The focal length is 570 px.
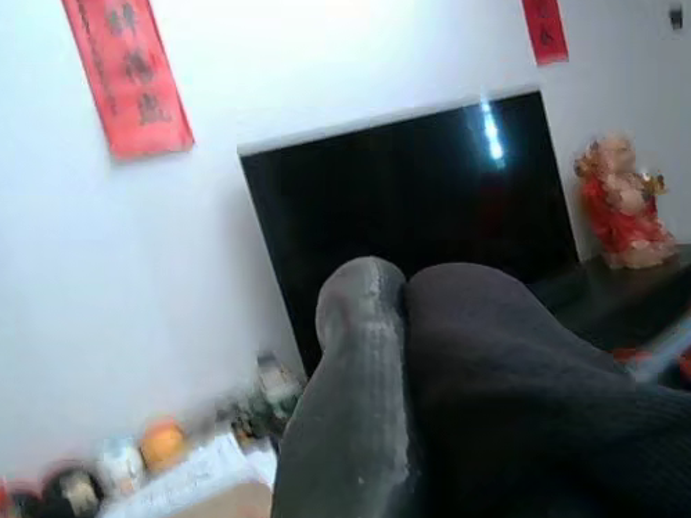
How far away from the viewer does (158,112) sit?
1.250 m

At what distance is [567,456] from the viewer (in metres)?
0.078

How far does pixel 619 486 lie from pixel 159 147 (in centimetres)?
129.1

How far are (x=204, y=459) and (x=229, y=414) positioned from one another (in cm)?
18.6

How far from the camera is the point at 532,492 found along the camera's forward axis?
79 mm

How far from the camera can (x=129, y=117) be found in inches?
48.11

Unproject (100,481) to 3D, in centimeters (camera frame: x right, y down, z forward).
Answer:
(-47.0, 42.7, 109.6)

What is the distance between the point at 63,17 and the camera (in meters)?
1.164

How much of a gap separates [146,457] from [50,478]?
17.1cm

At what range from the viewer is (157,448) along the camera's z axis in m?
1.167

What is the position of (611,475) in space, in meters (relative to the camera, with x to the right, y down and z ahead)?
(0.036, 0.030, 0.074)

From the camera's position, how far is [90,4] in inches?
46.46

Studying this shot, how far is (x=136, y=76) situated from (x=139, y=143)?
14.1 cm

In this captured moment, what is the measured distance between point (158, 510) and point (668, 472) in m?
1.070

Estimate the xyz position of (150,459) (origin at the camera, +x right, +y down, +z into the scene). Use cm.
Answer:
(-39.5, 40.6, 115.5)

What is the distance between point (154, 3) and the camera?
1248mm

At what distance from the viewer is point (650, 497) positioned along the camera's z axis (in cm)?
7.2
